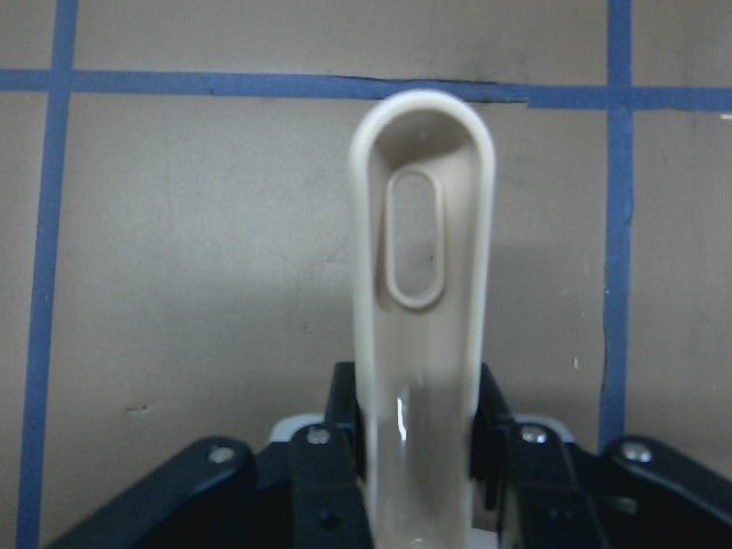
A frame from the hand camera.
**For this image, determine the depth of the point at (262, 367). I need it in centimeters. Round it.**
roughly 22cm

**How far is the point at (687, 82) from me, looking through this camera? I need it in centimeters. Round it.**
roughly 22cm

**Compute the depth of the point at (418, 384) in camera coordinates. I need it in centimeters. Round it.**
roughly 15cm

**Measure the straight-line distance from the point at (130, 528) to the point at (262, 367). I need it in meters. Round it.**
roughly 0.14m

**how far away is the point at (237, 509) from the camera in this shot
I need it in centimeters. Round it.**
roughly 10cm

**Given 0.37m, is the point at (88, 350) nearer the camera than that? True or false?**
true

